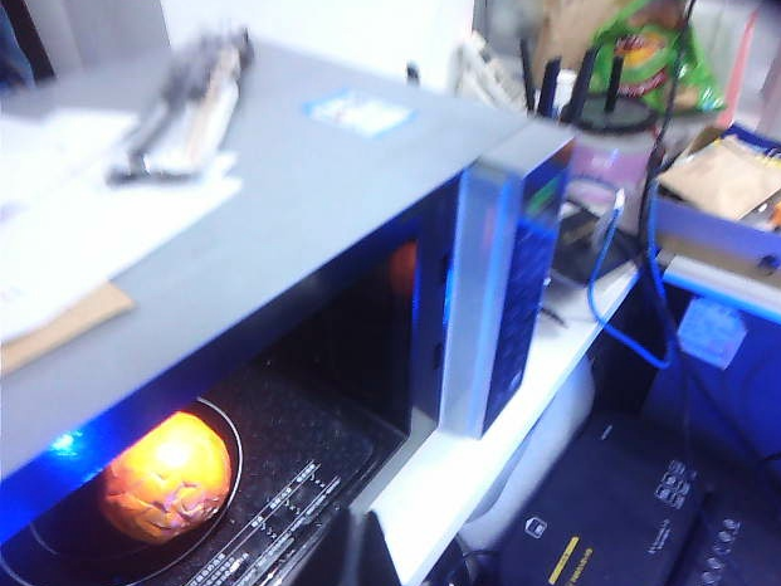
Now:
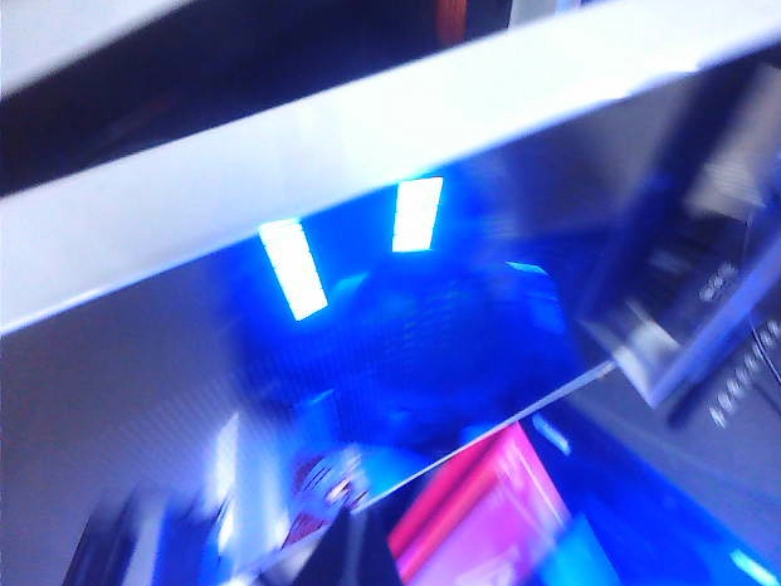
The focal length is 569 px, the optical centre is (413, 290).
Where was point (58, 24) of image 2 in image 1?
[82, 375]
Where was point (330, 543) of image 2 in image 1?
on the gripper
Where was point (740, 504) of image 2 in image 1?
out of view
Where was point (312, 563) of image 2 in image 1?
on the gripper
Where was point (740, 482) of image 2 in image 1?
out of view
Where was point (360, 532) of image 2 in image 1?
on the gripper
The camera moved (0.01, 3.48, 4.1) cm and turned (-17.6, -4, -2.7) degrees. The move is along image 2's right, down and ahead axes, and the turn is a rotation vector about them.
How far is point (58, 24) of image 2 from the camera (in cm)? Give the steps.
Match in image 1: (82, 375)
Lens distortion: small
Without the rotation = (82, 375) rotated by (17.6, 4, 2.7) degrees = (132, 185)
Parallax in y = 185 - 24 = 161 px
Pixels from centre = 185 - 290 = -105 px
Depth = (focal length * move down - pixels from centre * move ahead) / parallax = (569 * 3.48 - (-105) * 4.1) / 161 = (1980.12 - (-430.5)) / 161 = 2410.62 / 161 = 15.0 cm
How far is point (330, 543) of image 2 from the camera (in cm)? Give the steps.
Match in image 1: it moves with the camera, so can't triangulate
Estimated depth: about 8.6 cm
